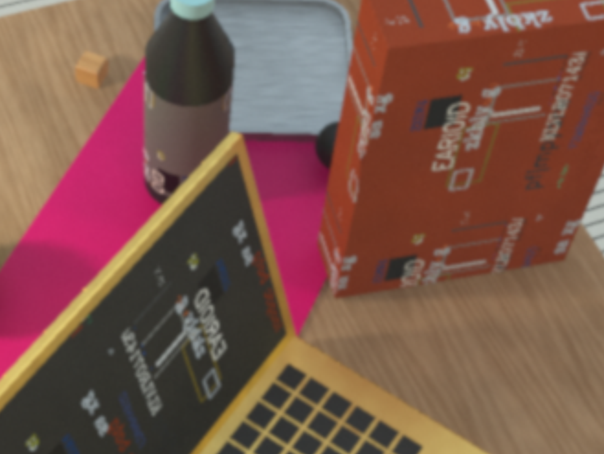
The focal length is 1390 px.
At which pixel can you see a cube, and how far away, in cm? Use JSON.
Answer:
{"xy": [90, 68], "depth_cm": 112.5}

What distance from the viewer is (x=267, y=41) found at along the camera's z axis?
118.1cm

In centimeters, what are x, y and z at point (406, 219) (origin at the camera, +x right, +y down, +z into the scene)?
(7.3, -0.5, 97.3)

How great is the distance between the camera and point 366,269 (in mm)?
1012

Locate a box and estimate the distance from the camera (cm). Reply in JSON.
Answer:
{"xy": [481, 118], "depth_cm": 90.0}

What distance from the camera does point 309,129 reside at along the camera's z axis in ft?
3.67

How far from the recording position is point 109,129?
1111 millimetres

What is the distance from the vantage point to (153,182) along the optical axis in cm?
105.8

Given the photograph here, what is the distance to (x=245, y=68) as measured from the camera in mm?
1160

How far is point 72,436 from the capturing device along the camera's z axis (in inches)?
31.88

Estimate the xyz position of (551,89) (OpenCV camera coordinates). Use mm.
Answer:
(159, -88, 894)

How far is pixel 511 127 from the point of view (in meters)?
0.92
